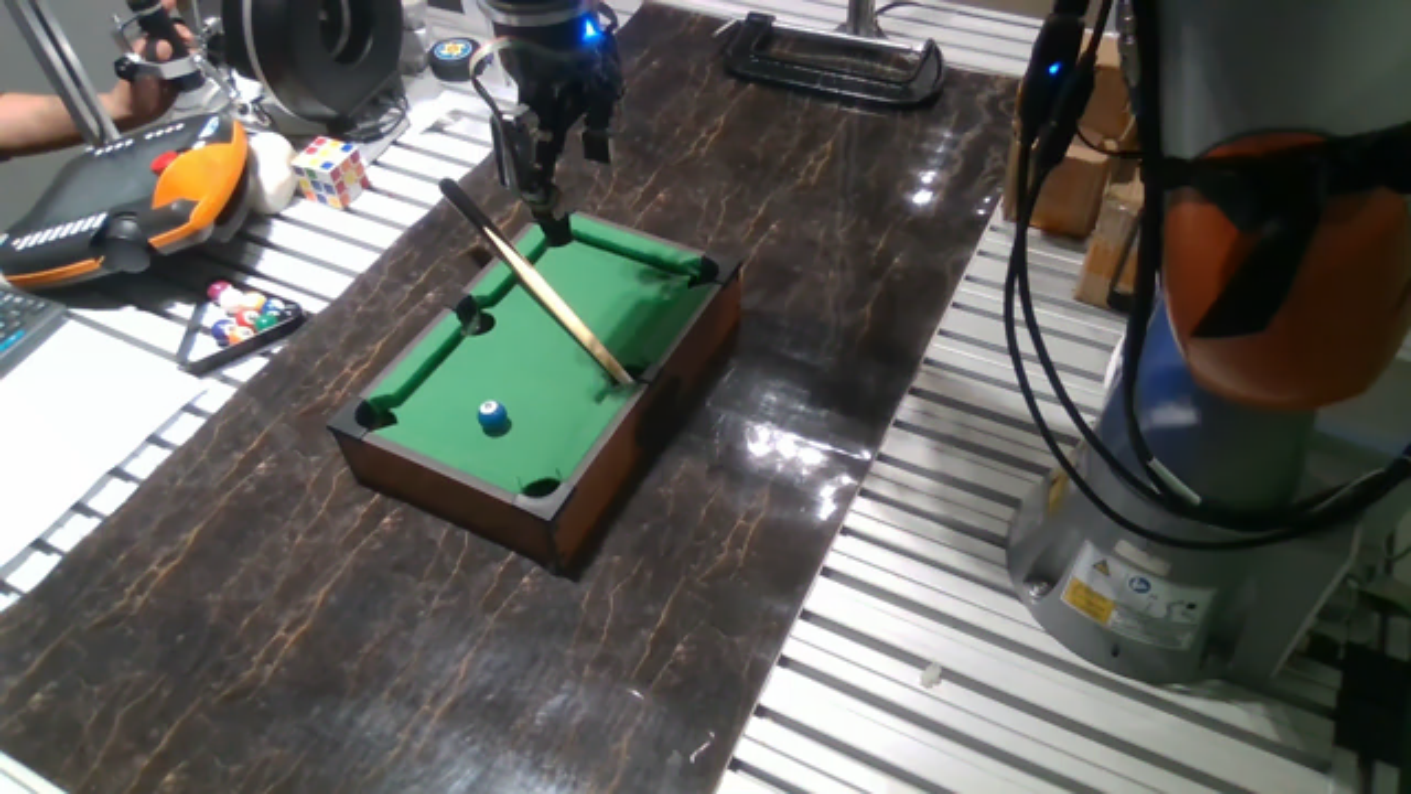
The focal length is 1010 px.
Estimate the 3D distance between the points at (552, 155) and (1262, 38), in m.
0.483
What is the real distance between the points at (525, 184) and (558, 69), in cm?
8.6
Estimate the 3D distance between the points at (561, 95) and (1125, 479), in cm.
48.5
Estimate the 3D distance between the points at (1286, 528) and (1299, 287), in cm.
24.4
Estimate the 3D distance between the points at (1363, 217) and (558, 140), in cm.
52.2
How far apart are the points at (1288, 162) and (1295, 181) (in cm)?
0.9
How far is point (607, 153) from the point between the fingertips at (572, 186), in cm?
4.5
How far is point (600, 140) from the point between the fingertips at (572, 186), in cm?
4.8
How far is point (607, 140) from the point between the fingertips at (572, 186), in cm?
4.9
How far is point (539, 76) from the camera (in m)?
0.722
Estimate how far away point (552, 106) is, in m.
0.752
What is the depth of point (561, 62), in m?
0.717
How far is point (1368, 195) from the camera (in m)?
0.451
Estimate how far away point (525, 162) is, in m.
0.742
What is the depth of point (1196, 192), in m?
0.488
